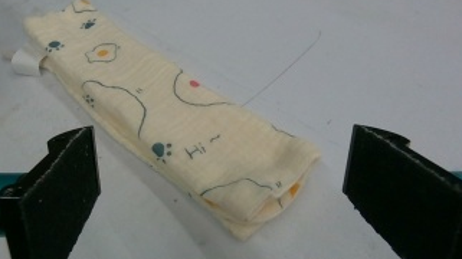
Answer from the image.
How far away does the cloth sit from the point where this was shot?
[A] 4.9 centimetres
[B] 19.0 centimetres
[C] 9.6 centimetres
[B]
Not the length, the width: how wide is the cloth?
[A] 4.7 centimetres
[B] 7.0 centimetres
[B]
